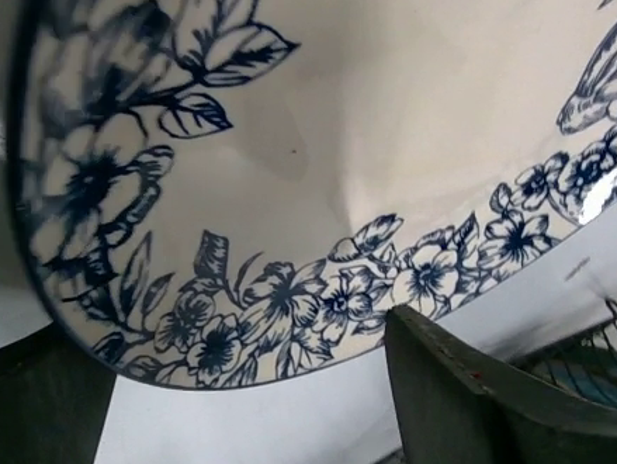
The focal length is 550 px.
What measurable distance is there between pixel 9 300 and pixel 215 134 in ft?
0.184

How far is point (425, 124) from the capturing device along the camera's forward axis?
0.454 ft

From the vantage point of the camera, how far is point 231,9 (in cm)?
8.4

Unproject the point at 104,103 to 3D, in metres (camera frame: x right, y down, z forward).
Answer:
(-0.030, -0.019, 0.080)

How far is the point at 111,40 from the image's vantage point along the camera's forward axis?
0.074 meters

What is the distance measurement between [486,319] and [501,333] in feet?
0.263

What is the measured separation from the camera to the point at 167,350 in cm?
13.8

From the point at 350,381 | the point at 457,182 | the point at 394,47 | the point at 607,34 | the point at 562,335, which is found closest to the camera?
the point at 394,47

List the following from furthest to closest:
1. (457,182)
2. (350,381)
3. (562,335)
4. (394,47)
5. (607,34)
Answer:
(562,335), (350,381), (457,182), (607,34), (394,47)

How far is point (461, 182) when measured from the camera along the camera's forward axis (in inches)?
6.68

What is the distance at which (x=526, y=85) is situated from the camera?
14.7 cm

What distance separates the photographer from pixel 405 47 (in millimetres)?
113

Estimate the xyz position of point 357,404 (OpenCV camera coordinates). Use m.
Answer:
(0.035, 0.124, 0.397)

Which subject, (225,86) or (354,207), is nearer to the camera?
(225,86)

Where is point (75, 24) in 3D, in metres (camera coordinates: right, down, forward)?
(-0.029, -0.026, 0.068)

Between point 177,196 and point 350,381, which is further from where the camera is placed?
point 350,381

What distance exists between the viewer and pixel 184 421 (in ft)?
0.798

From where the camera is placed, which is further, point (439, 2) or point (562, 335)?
point (562, 335)

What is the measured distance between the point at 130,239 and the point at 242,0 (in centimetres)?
4.8

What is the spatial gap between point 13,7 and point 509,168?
148mm

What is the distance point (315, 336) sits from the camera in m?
0.183

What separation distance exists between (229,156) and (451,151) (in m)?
0.071

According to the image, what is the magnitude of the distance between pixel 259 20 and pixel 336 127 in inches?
1.48
